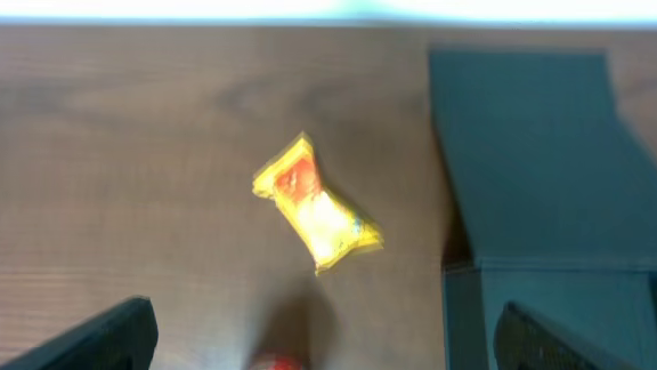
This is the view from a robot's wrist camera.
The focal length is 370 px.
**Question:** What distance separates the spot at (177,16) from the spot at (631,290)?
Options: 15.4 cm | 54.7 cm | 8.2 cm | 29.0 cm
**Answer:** 54.7 cm

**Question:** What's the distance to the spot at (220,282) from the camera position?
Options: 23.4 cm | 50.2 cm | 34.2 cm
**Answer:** 34.2 cm

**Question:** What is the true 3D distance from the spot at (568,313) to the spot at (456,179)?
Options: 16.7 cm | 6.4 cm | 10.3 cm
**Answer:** 16.7 cm

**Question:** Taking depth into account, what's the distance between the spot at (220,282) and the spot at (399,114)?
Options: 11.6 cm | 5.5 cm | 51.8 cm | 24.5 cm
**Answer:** 24.5 cm

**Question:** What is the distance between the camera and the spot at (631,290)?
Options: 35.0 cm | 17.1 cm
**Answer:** 35.0 cm

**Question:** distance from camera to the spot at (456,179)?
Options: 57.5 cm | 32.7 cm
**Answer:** 32.7 cm

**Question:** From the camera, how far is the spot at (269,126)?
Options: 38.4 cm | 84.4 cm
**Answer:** 38.4 cm

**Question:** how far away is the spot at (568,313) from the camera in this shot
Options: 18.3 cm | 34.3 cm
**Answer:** 34.3 cm

